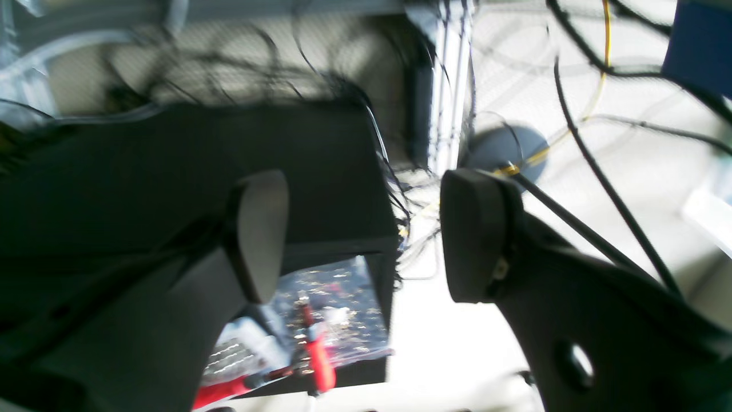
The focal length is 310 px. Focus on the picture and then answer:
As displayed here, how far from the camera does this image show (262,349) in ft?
0.859

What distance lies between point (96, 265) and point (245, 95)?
24.4cm

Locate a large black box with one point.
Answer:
(229, 172)

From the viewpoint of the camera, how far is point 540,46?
0.401 meters

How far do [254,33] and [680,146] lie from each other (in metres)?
0.658

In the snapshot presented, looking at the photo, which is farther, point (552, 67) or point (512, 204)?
point (552, 67)

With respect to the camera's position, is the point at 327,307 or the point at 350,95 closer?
the point at 327,307

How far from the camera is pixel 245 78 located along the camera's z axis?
0.368 meters

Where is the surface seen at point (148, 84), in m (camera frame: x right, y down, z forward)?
(-0.263, -0.147, 0.362)

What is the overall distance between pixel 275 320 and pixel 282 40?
0.299 metres

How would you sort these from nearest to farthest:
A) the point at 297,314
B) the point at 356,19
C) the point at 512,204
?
the point at 512,204
the point at 297,314
the point at 356,19

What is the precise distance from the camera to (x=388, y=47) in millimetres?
363

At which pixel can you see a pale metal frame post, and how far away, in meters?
(449, 86), 0.382 meters

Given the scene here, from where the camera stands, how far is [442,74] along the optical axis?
0.375m

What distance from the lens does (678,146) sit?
0.497 metres

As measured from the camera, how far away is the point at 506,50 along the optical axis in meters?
0.397

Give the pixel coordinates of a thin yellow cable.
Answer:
[608, 42]

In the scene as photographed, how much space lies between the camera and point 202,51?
350 millimetres

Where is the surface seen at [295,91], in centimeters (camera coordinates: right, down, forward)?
(-9.4, -14.4, 38.1)

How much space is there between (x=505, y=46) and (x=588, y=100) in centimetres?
16.1
